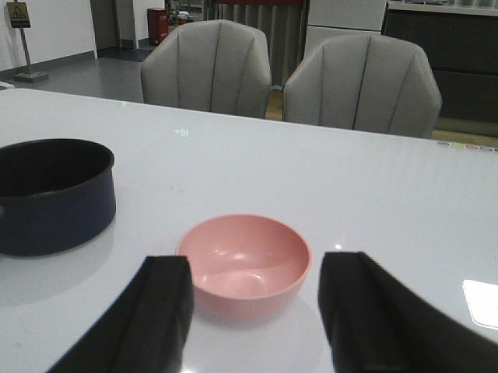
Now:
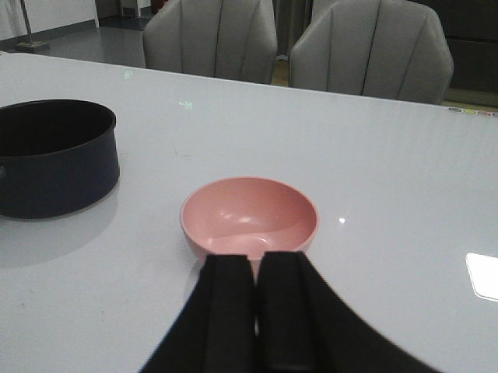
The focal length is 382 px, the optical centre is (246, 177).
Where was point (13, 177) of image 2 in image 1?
[12, 216]
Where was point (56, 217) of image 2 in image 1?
[52, 255]
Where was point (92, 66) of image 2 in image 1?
[91, 101]
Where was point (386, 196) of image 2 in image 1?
[377, 232]
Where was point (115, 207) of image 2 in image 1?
[111, 244]
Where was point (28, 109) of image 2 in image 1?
[28, 148]
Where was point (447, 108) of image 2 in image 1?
[436, 142]
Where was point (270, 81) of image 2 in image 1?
[264, 114]
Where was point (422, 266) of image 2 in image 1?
hidden
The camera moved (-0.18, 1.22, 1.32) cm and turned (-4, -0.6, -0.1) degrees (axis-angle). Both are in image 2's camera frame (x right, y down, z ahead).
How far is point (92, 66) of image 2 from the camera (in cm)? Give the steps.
Match in image 1: (91, 101)
Lens distortion: small
With the camera's turn undone = (91, 101) rotated by (4, 0.6, 0.1) degrees = (93, 73)
Parallax in y = 73 - 66 = 7 px, too small to triangulate
Estimated depth ≈ 98.9 cm
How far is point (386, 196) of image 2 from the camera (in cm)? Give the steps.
Match in image 1: (377, 232)
Lens distortion: small
With the camera's turn undone = (377, 232) rotated by (4, 0.6, 0.1) degrees = (380, 205)
Parallax in y = 205 - 196 = 9 px, too small to triangulate
Estimated depth ≈ 52.3 cm
